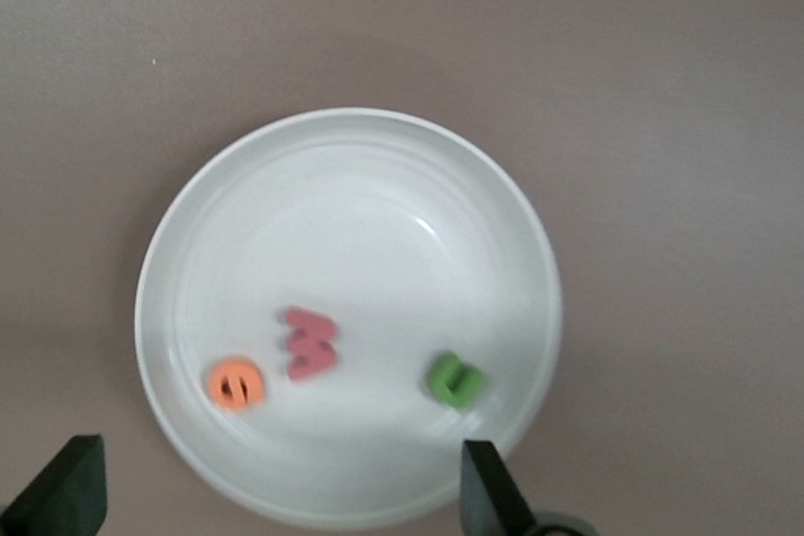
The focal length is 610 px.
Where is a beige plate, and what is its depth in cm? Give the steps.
Pixel: (348, 151)
Opposite edges: (135, 300), (560, 338)
Apparent size = √((560 - 135)² + (338 - 300)²) = 427 px
Real size ≈ 20.1 cm
Depth = focal length × real size / apparent size = 610 × 20.1 / 427 = 28.7 cm
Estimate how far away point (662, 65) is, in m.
0.308
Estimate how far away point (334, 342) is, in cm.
30.3
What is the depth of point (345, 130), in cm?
28.1
